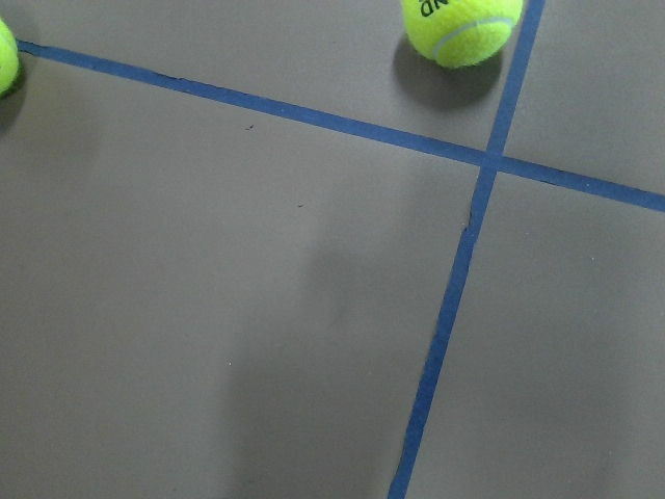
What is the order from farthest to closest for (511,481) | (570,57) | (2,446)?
1. (2,446)
2. (570,57)
3. (511,481)

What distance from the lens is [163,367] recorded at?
315 mm

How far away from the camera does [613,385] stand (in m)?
0.278

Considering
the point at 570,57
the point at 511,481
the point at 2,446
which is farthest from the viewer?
the point at 2,446

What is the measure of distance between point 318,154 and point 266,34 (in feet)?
0.307

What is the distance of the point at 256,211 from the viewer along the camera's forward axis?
318 millimetres

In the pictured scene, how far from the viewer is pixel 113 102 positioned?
0.341 meters

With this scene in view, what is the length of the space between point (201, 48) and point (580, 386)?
12.94 inches

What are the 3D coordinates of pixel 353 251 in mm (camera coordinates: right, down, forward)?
(13, 2, 307)

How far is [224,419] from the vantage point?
306 millimetres

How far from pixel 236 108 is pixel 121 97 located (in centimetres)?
8.6

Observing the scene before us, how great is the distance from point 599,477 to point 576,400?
44mm

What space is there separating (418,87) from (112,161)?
0.215 m

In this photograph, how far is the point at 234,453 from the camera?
0.994ft

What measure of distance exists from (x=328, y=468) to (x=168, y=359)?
0.407 ft

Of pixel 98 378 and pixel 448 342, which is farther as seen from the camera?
pixel 98 378

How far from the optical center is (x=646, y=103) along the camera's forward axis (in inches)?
11.52

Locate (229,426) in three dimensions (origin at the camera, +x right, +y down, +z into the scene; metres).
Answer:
(-0.066, 0.114, 0.305)

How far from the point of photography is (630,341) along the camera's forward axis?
0.280 meters

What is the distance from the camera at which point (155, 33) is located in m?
0.342

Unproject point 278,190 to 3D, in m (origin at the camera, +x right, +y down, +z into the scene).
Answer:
(-0.036, -0.038, 0.318)

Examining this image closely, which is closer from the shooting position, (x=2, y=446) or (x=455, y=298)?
(x=455, y=298)
